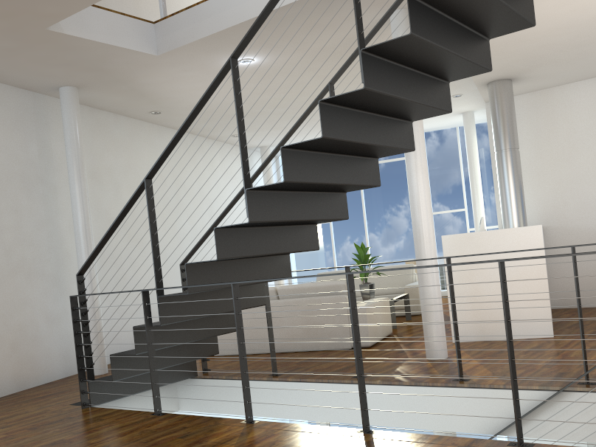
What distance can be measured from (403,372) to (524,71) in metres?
3.09

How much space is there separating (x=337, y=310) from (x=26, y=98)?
10.1 feet

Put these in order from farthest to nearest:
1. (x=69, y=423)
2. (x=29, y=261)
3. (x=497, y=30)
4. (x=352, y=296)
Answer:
1. (x=29, y=261)
2. (x=69, y=423)
3. (x=497, y=30)
4. (x=352, y=296)

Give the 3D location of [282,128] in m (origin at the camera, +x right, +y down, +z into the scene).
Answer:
(-0.20, -1.18, 8.22)

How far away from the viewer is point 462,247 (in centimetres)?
503

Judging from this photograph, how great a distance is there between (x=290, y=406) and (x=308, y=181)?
5.80ft

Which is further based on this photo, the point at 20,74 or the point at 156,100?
the point at 156,100

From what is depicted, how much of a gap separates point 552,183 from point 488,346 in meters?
2.49

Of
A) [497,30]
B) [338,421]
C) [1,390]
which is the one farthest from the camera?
[1,390]

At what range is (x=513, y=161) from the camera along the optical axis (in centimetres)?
589

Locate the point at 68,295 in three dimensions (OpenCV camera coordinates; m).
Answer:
(-1.97, 0.62, 5.65)

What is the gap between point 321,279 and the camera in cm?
828

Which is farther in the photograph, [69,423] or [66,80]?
[66,80]

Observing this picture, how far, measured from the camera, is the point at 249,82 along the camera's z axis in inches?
235

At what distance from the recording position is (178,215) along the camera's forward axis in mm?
7459

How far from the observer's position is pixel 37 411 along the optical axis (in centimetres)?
413

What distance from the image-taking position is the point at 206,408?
4781 mm

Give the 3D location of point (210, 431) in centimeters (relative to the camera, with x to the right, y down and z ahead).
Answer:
(-43, 101, 316)

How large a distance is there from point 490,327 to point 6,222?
382 cm

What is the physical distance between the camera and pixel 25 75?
16.9 feet

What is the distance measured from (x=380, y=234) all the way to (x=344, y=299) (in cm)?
461

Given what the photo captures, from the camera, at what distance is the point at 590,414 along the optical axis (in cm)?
316

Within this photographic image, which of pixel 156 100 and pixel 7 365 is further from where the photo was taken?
pixel 156 100
